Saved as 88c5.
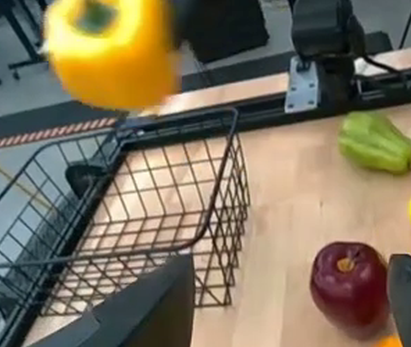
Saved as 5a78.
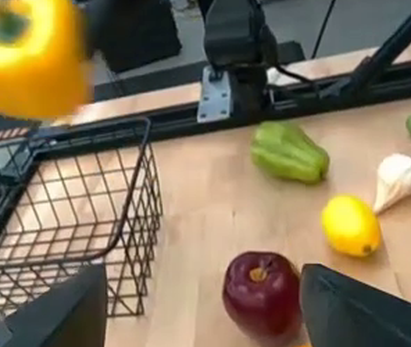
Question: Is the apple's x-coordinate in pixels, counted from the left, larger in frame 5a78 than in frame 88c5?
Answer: no

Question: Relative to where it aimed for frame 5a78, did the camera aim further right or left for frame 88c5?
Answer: left

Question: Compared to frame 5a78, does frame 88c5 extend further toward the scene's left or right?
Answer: left

